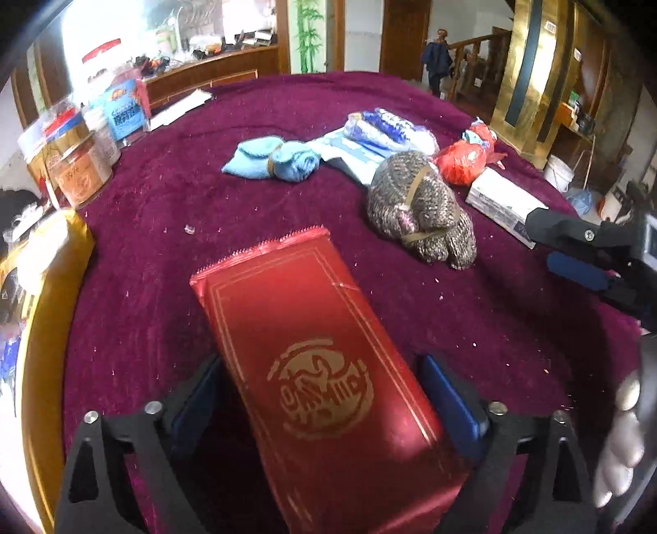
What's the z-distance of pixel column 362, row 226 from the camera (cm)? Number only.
16
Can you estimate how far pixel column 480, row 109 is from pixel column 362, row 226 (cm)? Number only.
306
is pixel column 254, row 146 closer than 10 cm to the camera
no
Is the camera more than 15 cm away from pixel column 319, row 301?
no
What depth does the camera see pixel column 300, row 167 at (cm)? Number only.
17
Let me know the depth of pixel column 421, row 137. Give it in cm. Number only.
18
